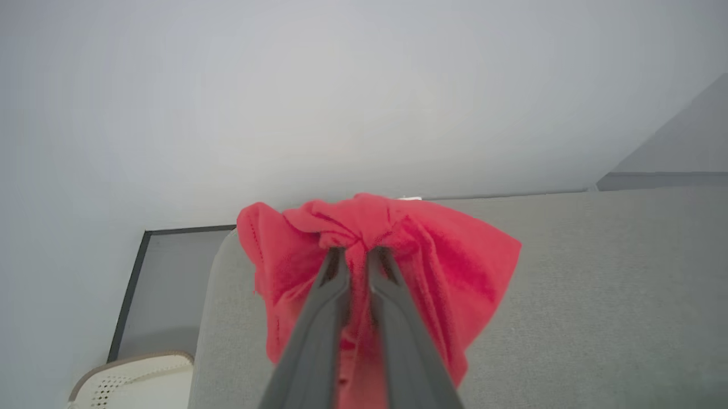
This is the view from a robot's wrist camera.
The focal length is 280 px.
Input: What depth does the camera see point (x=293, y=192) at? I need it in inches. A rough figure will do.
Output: Looks like 29 inches.
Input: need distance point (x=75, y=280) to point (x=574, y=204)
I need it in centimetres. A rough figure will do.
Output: The distance is about 121 centimetres.
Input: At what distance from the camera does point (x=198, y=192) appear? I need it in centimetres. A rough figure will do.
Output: 71 centimetres.
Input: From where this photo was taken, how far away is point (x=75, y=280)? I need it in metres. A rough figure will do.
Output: Around 0.71 metres.
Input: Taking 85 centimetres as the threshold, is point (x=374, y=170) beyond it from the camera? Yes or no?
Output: No.
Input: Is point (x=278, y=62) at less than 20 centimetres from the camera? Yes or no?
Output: No.
